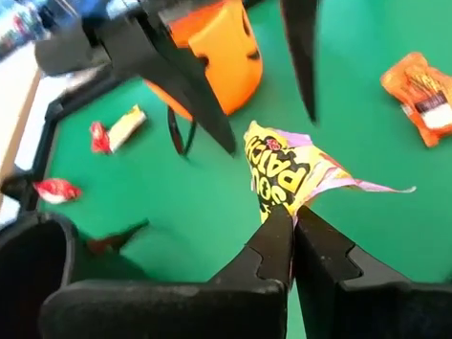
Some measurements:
**Question:** If this image were projected onto a thin translucent screen, which side of the orange packet @ (450, 103) would the yellow candy packet @ (297, 171) seem to be on, right or left, to someone standing beside the projector? Format: JSON
**Answer:** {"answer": "left"}

**Question:** Suppose a light puff of air blows the yellow candy packet @ (297, 171) slightly toward the camera's left. Do the yellow candy packet @ (297, 171) and the orange packet @ (450, 103) end up further apart or closer together? Format: JSON
**Answer:** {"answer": "further apart"}

**Question:** To make the orange packet @ (450, 103) as far from the camera as the red packet @ (56, 191), which way would the orange packet @ (450, 103) need to move, away from the camera or toward the camera? Format: JSON
**Answer:** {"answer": "away from the camera"}

**Question:** If a torch held at the camera lights two identical objects, which ends up lit more strongly, the orange packet @ (450, 103) or the yellow candy packet @ (297, 171)? Format: JSON
**Answer:** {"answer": "the yellow candy packet"}

**Question:** If the picture loses rows of pixels from its bottom, does the yellow candy packet @ (297, 171) outlast the orange packet @ (450, 103)? Format: JSON
**Answer:** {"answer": "no"}

